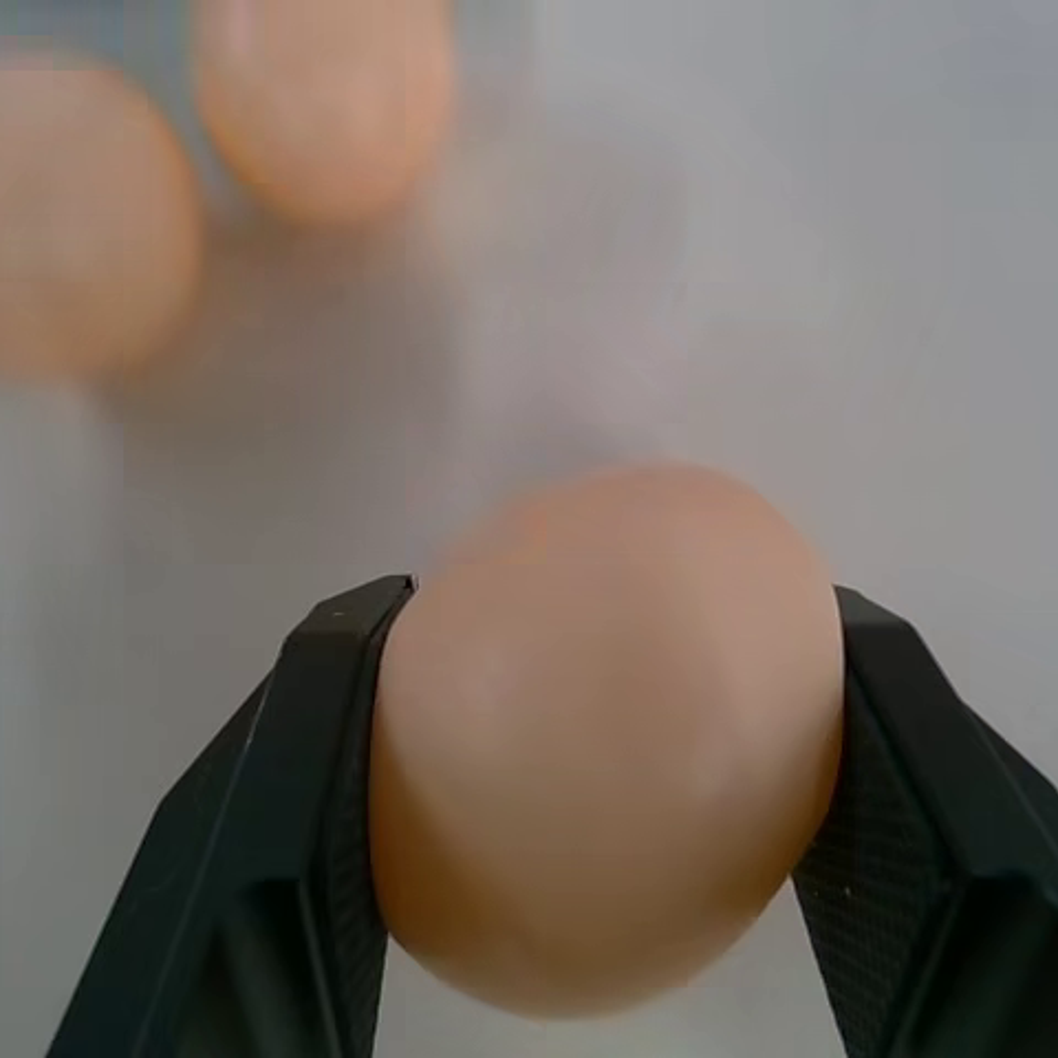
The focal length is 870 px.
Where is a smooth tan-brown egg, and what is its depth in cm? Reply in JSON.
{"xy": [607, 743], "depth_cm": 6.6}
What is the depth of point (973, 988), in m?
0.062
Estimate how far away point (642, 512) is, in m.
0.075
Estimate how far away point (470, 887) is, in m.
0.067
